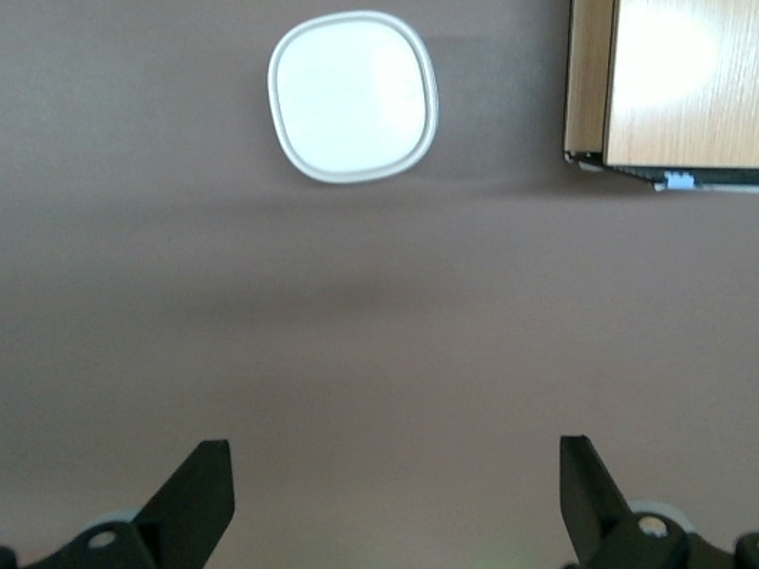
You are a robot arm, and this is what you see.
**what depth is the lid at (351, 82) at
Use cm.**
43.7 centimetres

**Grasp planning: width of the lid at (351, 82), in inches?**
5.2 inches

